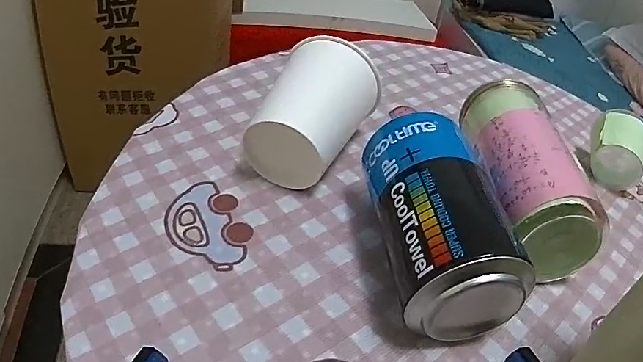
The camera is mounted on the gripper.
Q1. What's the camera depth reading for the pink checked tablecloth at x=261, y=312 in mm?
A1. 216 mm

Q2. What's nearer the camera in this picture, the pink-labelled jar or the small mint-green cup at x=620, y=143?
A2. The pink-labelled jar

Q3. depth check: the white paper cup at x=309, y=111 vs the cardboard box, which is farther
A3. The cardboard box

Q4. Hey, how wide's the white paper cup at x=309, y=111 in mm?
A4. 58 mm

